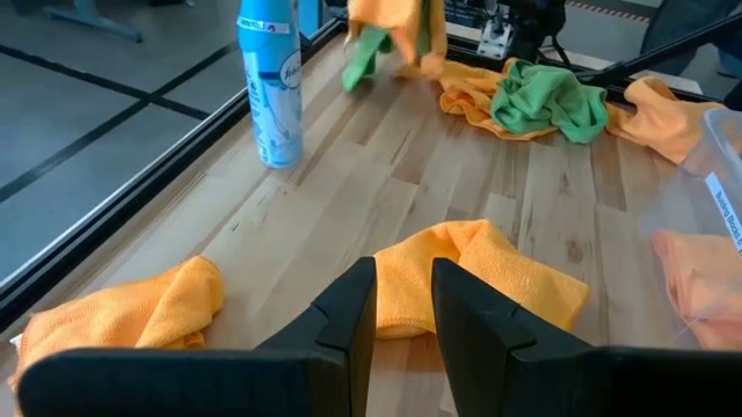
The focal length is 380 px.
length the green cloth at <542, 99> please
A) 0.767 m B) 0.365 m C) 0.174 m D) 1.610 m
C
Tell me if the green cloth at <542, 99> is wider than 0.04 m.
A) No B) Yes
B
the orange microfiber towel at <467, 242> vs the green cloth at <542, 99>, which is further away
A) the orange microfiber towel B) the green cloth
B
